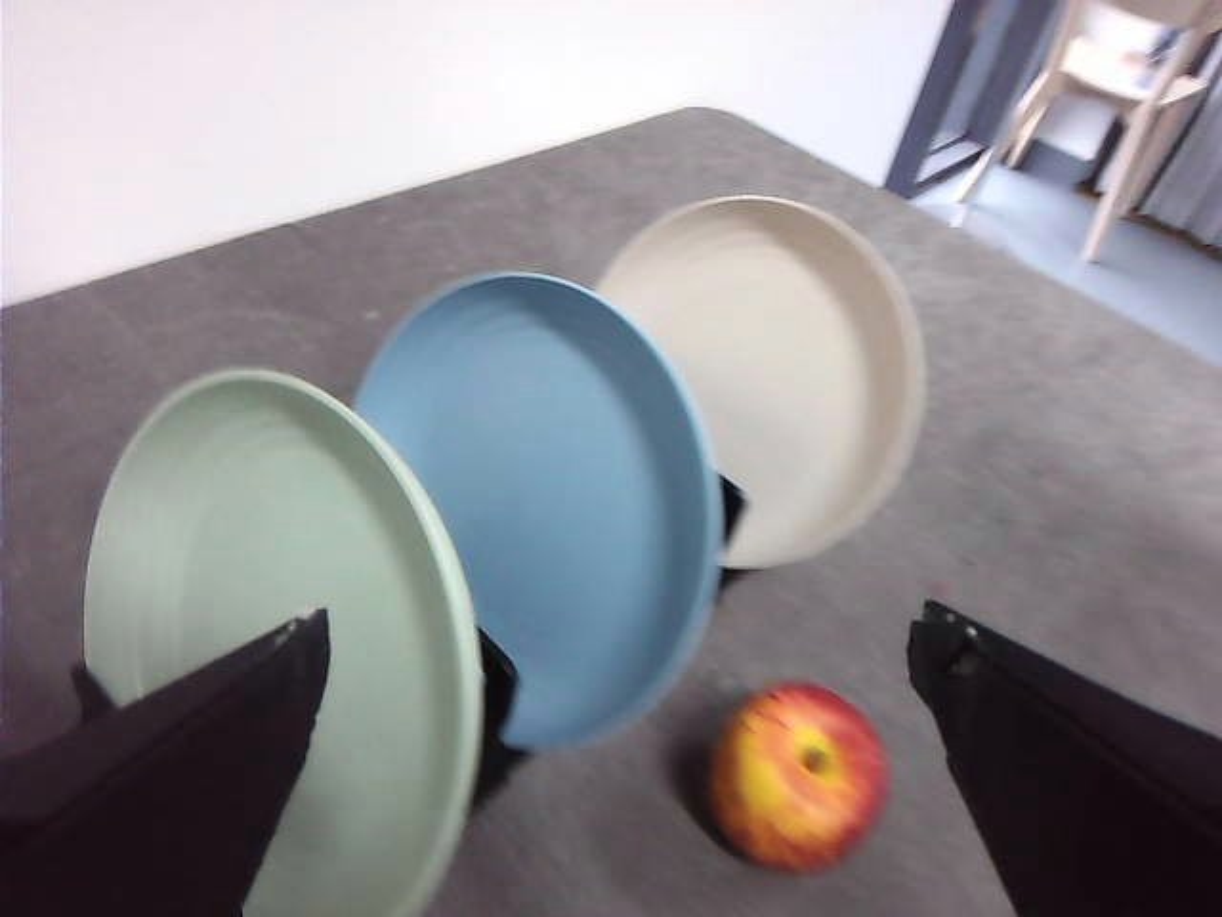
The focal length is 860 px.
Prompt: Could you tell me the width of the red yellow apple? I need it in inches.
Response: 3.1 in

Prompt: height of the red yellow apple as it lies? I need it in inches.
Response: 2.7 in

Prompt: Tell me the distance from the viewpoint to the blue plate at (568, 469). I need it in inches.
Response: 15.3 in

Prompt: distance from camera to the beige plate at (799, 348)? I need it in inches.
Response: 19.1 in

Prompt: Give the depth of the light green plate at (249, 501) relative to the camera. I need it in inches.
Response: 13.5 in

